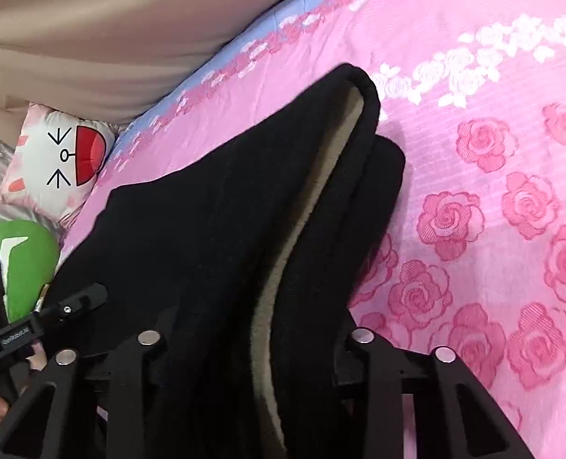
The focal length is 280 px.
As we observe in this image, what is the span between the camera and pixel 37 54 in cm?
39.6

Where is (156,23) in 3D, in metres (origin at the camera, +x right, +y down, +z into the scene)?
(-0.232, -0.392, 0.392)

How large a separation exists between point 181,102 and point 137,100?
237 millimetres

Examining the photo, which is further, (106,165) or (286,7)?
(106,165)

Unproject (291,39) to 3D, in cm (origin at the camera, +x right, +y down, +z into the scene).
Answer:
(1.8, -26.9, 33.7)

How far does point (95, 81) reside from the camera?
530mm

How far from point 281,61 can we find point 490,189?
29.8 centimetres

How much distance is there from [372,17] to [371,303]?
298 mm

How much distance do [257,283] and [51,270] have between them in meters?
0.857

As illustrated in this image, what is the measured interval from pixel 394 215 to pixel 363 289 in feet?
0.133

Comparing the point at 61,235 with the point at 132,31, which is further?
the point at 61,235

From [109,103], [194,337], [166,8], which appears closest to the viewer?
[194,337]

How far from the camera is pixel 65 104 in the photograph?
23.75 inches

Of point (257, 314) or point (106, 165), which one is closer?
point (257, 314)

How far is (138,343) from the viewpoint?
0.075 metres

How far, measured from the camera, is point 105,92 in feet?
1.904

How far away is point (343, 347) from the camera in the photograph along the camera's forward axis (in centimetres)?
8.4

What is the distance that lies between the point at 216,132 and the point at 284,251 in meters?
0.265

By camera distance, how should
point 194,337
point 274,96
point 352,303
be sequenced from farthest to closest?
1. point 274,96
2. point 352,303
3. point 194,337

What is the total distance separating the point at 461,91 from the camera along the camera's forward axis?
0.457 ft

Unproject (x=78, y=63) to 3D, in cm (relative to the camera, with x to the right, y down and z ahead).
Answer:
(-49.1, -40.3, 46.4)

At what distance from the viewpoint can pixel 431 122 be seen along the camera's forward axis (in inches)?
5.77

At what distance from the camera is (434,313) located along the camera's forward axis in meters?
0.105
